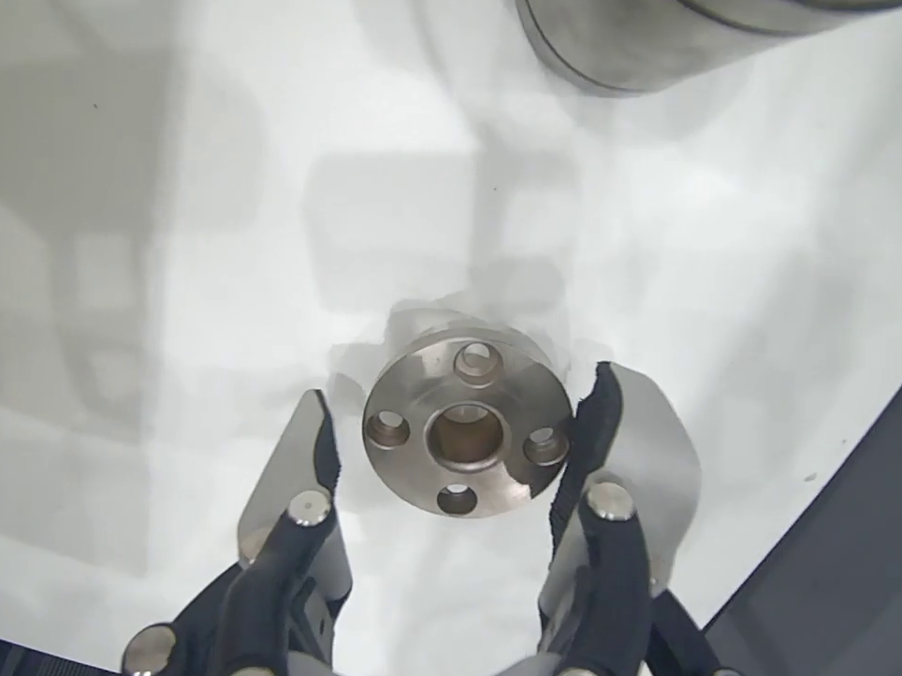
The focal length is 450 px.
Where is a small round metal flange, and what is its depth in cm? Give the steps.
Location: (467, 436)
Endpoints: (374, 469), (557, 377)
Span in pixels = sqrt((557 - 374)^2 + (469 - 377)^2) = 205 px
True span: about 5.2 cm
Depth = focal length * true span / span in pixels = 450 * 5.2 / 205 = 11.4 cm
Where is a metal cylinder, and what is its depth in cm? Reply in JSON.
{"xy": [694, 4], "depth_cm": 4.7}
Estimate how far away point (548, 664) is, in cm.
6.2
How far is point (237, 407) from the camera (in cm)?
14.3
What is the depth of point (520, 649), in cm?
18.9
